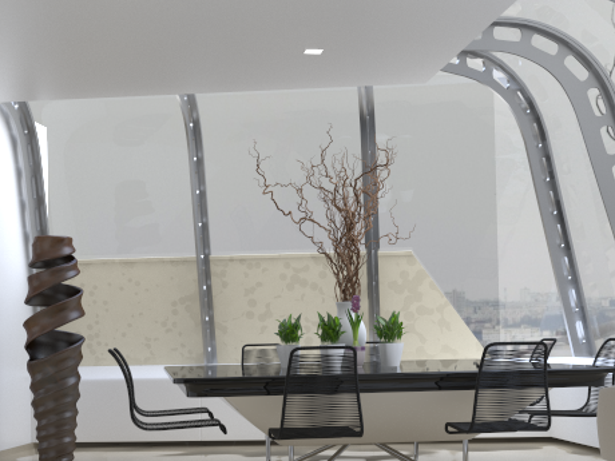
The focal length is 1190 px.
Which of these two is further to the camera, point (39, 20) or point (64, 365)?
point (64, 365)

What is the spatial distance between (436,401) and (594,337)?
424 centimetres

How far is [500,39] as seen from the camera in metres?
9.31

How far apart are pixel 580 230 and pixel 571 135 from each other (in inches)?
34.7

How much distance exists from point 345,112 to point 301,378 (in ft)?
15.1

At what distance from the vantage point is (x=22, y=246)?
10.7m

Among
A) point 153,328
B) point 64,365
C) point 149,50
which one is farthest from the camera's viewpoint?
point 153,328

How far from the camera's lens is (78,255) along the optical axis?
11051mm

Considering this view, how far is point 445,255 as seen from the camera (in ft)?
35.2

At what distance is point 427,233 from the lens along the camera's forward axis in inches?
421

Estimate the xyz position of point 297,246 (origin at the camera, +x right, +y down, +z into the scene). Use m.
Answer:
(-0.09, 0.15, 10.83)

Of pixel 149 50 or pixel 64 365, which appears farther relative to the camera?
pixel 64 365

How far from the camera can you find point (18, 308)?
1051 cm

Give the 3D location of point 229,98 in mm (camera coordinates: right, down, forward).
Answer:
(-684, -1152, 10462)

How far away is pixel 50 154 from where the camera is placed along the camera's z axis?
429 inches

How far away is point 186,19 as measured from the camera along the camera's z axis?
23.9 feet

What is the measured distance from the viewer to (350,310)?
312 inches

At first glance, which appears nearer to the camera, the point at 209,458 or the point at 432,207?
the point at 209,458

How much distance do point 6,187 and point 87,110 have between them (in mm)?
1003

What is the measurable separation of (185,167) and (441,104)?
2.36 m

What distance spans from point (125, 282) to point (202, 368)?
9.50 feet

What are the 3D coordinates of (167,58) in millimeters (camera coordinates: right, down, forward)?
(-961, -1182, 8252)

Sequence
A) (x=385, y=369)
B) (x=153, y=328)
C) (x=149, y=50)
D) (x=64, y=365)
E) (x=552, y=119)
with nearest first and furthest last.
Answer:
(x=385, y=369)
(x=149, y=50)
(x=64, y=365)
(x=552, y=119)
(x=153, y=328)
